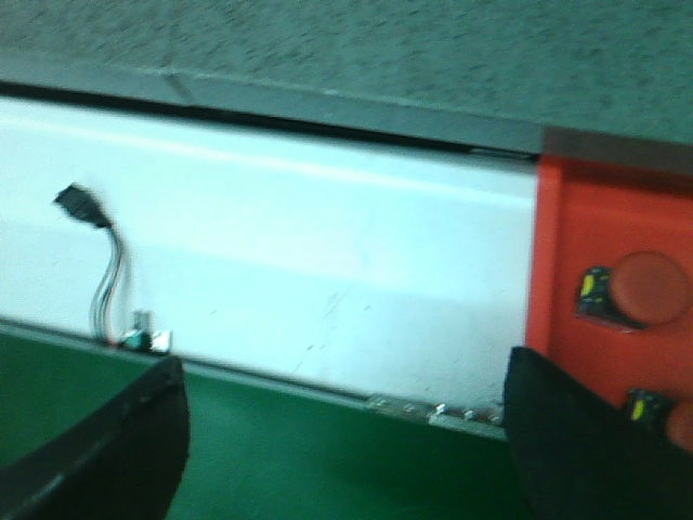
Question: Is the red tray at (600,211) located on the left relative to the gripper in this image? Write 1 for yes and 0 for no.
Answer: 0

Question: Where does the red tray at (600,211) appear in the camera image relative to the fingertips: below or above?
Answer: Above.

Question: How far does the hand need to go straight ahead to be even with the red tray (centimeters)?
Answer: 23.8 cm.

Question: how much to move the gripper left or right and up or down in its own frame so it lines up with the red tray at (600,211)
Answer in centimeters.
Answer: Right 16.2 cm and down 3.0 cm.

